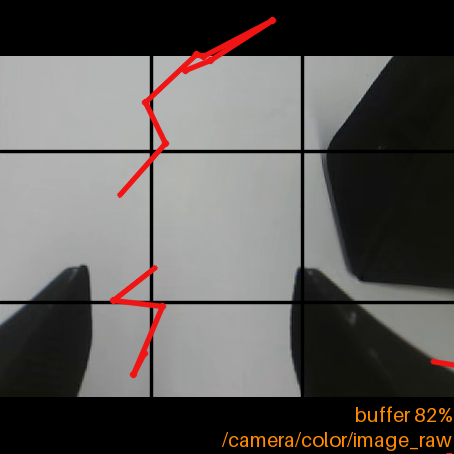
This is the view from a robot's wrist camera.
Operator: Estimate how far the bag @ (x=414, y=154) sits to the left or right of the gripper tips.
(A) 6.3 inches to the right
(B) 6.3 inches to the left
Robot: (A) 6.3 inches to the right
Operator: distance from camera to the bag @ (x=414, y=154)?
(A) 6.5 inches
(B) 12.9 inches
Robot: (B) 12.9 inches
